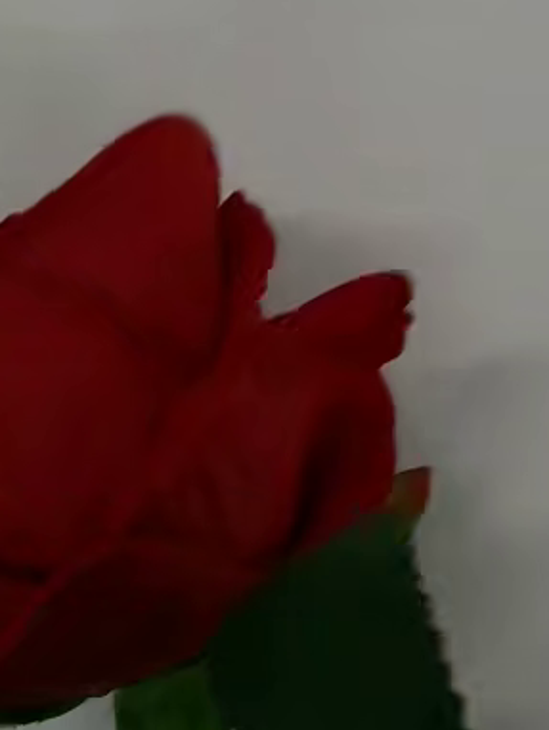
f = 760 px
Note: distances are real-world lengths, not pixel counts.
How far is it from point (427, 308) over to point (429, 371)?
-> 0.4 inches
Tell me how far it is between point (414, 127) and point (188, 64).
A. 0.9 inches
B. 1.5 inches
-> B. 1.5 inches
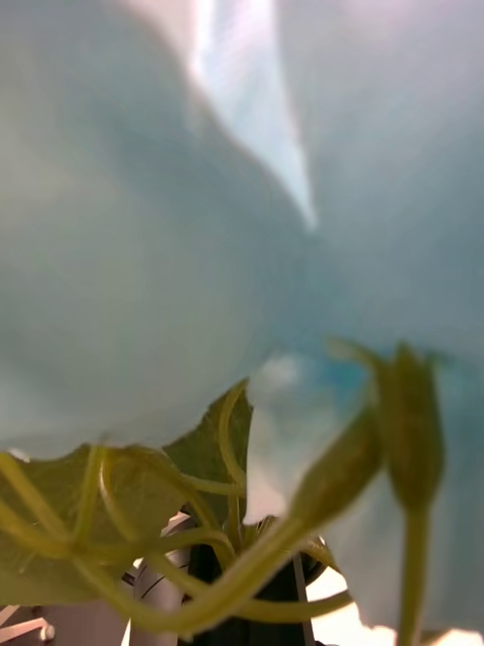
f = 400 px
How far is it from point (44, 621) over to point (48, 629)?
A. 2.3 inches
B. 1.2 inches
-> A. 2.3 inches
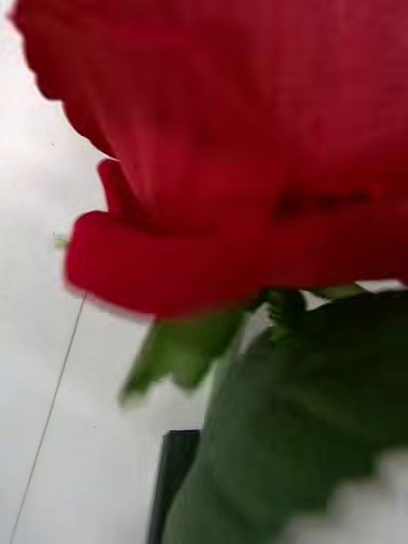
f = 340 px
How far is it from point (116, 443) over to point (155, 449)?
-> 0.6 inches
